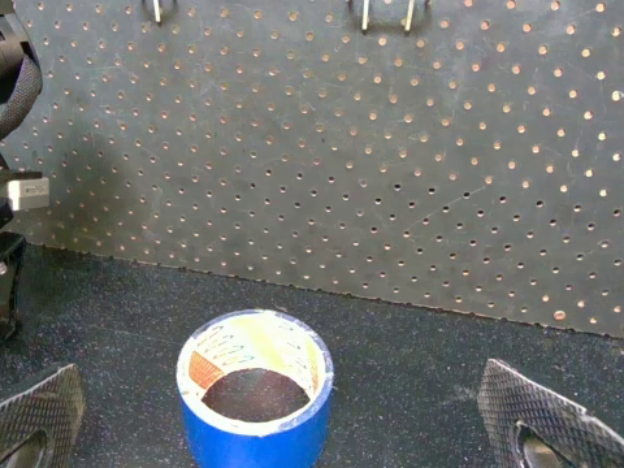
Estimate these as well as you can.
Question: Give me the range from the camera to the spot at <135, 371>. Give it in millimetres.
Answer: About 291 mm.

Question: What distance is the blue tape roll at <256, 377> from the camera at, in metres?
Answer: About 0.292 m.

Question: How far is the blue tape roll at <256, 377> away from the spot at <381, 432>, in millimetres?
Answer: About 89 mm.

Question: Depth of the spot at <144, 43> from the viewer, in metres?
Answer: About 0.325 m.

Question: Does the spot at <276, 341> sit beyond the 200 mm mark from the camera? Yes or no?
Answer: Yes.

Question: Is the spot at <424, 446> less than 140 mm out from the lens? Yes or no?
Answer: No.

